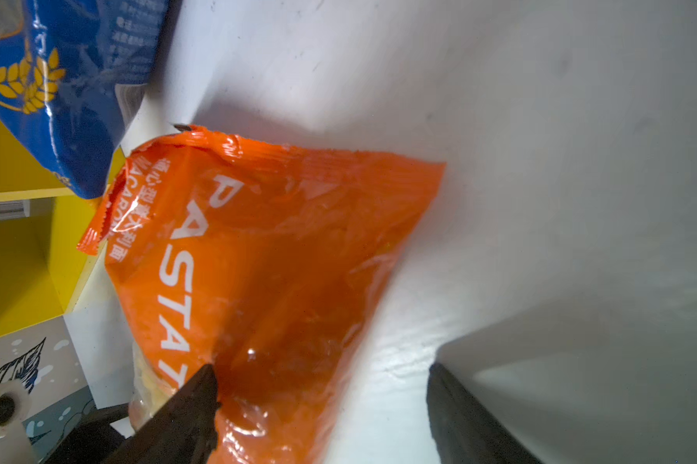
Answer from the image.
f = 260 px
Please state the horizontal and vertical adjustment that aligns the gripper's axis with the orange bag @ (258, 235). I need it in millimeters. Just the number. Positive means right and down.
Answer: -20, -46
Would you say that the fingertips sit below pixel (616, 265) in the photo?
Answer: yes
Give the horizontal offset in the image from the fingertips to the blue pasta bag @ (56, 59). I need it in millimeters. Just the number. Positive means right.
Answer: -99
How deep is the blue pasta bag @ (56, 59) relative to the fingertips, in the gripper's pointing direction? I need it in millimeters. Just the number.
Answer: 55
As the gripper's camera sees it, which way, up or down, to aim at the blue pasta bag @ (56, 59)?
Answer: up
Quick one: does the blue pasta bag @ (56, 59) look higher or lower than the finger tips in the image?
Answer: higher
